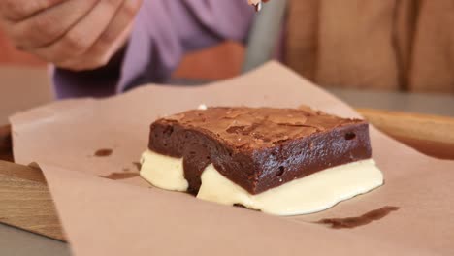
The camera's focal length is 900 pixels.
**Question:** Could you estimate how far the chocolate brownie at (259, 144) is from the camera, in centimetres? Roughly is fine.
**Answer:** It's roughly 37 centimetres from the lens.

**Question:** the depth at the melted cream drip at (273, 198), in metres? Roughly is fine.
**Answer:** The melted cream drip at (273, 198) sits about 0.37 metres away.

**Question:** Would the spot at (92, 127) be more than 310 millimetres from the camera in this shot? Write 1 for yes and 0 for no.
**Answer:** 1

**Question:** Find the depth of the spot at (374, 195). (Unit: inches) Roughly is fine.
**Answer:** It's roughly 15 inches from the lens.

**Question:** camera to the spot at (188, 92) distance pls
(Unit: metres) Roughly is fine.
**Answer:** Maybe 0.51 metres.

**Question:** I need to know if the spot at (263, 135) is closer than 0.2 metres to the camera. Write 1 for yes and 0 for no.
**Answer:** 0

